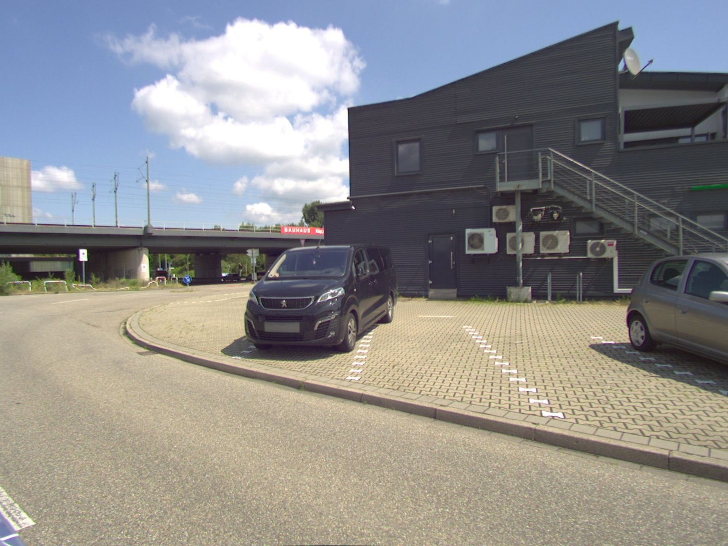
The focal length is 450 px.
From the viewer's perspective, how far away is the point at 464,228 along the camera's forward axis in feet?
54.5

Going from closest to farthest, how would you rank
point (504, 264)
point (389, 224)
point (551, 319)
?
1. point (551, 319)
2. point (504, 264)
3. point (389, 224)

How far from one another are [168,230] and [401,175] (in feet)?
148

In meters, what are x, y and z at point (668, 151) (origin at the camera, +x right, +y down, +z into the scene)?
(9.35, -3.64, 14.69)

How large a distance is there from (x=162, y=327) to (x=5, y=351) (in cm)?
348

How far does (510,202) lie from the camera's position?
16.1m

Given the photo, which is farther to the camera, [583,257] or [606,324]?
[583,257]

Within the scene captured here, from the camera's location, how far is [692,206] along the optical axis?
14.6 metres

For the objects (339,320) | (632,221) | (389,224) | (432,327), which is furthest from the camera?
(389,224)

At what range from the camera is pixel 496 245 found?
15741mm

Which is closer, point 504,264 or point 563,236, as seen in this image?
point 563,236

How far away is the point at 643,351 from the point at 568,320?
3.46 m

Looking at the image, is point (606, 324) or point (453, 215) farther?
point (453, 215)

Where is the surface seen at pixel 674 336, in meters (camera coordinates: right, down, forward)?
(4.39, 0.88, 6.78)

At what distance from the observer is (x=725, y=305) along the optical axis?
19.0ft

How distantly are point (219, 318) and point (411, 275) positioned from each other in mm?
7570

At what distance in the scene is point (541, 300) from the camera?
1526cm

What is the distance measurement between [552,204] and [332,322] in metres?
10.8

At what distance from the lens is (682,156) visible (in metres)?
14.6

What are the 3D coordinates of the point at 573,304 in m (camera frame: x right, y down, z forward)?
(6.15, 0.90, 13.89)

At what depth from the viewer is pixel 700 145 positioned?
14.5 m

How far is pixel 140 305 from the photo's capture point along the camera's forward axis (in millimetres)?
19729

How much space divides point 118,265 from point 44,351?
55.3 meters
